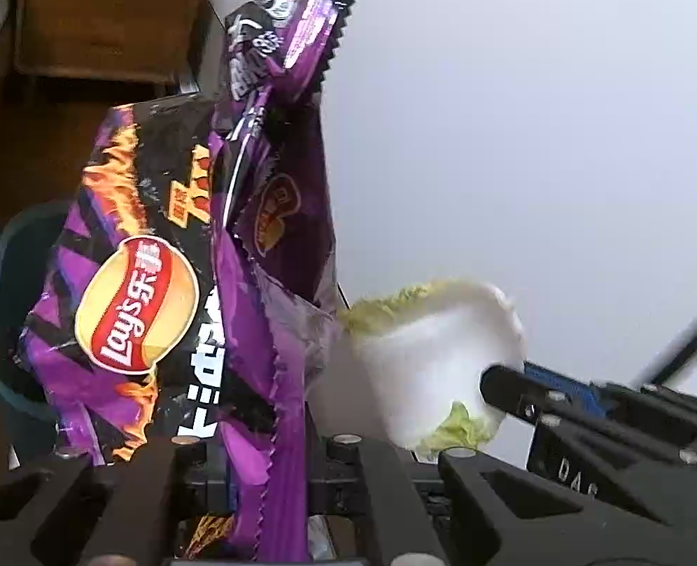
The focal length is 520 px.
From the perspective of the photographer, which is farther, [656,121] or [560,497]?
[656,121]

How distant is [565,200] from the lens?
0.36 metres

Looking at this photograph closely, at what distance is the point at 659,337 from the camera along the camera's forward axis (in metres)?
0.29

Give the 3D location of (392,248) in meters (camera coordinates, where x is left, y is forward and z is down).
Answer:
(-0.048, 0.560, -0.037)

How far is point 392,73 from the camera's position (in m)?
0.55

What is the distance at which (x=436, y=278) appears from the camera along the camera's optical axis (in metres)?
0.50

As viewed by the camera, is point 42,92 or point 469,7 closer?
point 469,7

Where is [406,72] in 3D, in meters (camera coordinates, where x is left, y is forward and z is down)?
(-0.067, 0.529, -0.225)

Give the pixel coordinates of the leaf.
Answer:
(432, 362)

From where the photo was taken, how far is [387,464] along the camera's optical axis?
9.1 centimetres

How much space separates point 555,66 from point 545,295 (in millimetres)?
178

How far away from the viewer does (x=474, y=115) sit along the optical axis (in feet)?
1.47

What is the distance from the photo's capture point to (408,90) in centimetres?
52.9

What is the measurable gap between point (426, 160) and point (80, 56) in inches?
40.48

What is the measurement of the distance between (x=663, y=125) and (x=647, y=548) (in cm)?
31.0

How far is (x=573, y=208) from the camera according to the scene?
35.8 centimetres

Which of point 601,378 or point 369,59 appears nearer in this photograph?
point 601,378

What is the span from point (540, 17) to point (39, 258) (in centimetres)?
45.0
